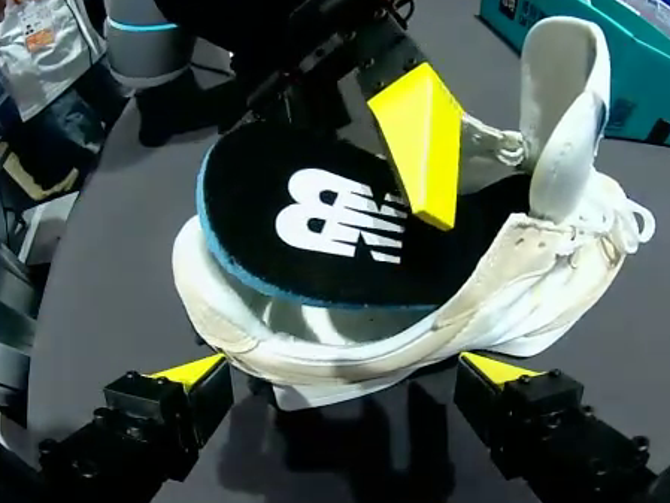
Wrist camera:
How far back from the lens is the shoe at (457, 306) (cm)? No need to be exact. 10 centimeters or so.
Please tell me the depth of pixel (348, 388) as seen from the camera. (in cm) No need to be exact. Its depth is about 16 centimeters.
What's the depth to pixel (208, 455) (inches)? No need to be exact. I'd estimate 6 inches.
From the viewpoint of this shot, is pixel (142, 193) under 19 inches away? Yes.
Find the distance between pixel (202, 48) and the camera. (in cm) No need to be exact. That's 44 centimeters.
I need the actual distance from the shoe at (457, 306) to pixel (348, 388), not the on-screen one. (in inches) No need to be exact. It comes to 3 inches.
